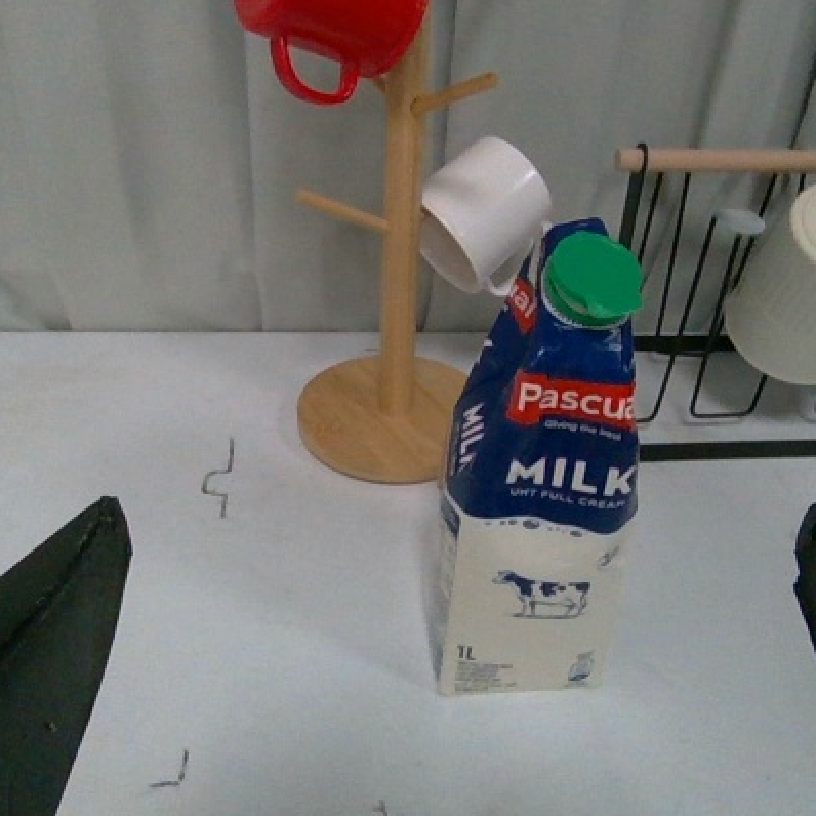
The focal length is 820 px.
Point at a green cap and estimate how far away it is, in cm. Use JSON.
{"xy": [593, 273], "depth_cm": 26.5}
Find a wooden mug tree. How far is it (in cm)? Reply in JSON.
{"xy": [376, 415], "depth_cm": 52.3}
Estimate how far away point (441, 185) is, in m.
0.47
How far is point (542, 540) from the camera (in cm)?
30.6
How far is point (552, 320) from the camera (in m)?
0.27
